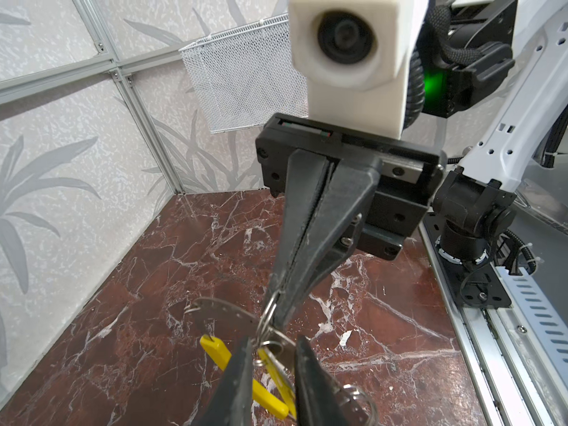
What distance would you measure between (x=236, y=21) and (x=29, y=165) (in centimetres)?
53.1

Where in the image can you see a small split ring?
(274,344)

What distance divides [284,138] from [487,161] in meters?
0.339

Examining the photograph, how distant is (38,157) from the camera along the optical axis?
18.68 inches

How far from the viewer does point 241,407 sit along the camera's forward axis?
63 mm

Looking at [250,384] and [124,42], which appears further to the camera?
[124,42]

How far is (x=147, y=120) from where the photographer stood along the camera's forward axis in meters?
0.723

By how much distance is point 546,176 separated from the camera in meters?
0.544

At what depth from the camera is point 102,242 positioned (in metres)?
0.598

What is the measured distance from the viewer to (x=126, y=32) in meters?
0.593

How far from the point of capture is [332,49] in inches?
3.08

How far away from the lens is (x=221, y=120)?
0.636m

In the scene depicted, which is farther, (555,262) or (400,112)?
(555,262)

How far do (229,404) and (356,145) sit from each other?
0.408ft

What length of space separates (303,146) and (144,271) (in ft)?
1.879

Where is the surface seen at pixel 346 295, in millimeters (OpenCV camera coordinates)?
(108, 135, 425)

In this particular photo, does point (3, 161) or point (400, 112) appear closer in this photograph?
point (400, 112)

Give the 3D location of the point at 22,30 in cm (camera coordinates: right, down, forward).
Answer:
(-52.5, -34.2, 45.3)
